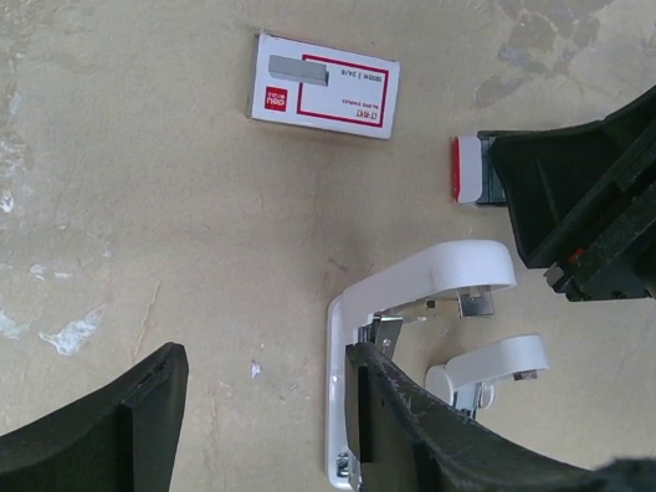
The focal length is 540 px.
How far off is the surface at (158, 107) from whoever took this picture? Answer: Around 23.7cm.
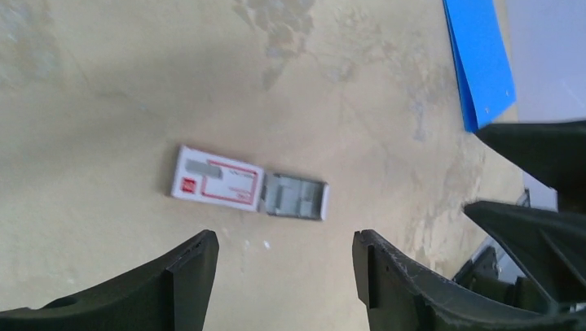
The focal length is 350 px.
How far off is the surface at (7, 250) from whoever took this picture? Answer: Around 20.7cm.
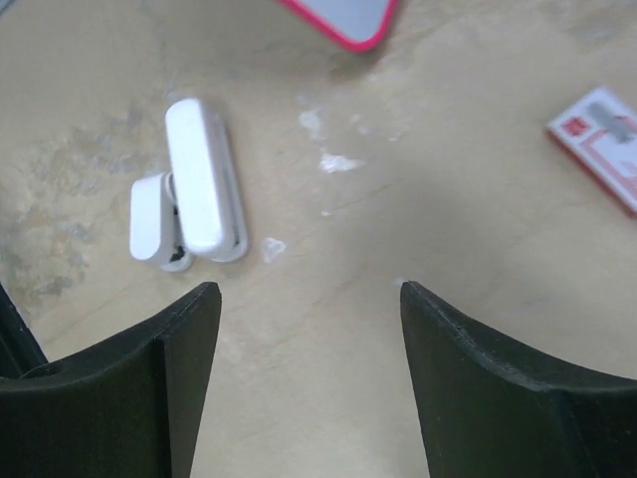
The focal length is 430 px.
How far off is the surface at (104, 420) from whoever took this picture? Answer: Around 6.7cm.
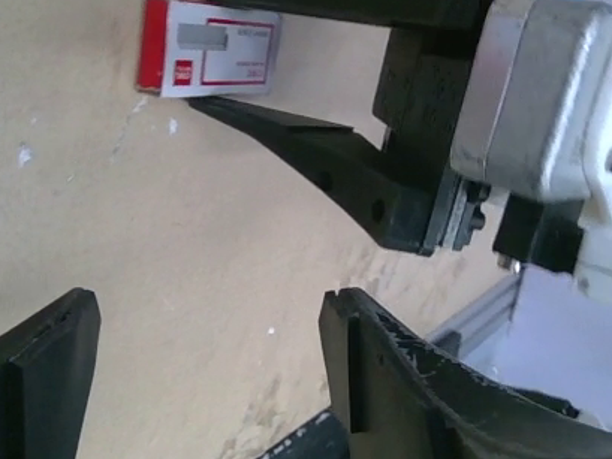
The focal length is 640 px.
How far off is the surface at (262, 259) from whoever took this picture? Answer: Around 36.1cm.
